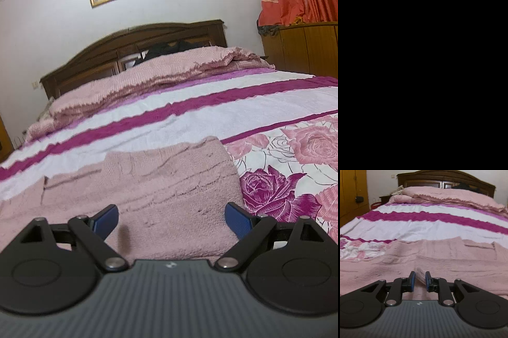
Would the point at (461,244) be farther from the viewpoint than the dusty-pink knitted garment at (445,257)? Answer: yes
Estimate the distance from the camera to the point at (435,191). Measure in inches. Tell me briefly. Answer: Estimated at 43.4 inches.
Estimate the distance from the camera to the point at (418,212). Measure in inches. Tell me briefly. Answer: 23.3 inches, roughly.
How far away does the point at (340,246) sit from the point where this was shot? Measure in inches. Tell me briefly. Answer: I'd say 10.7 inches.
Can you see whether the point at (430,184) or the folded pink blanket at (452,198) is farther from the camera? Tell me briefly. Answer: The point at (430,184) is the farther one.
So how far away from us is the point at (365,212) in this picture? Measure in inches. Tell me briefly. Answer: Maybe 78.0 inches.
